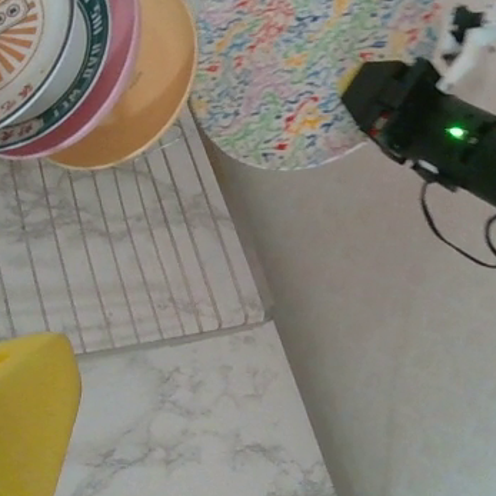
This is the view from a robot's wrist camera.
fingertips to the speckled plate at <315, 36>: 16 in
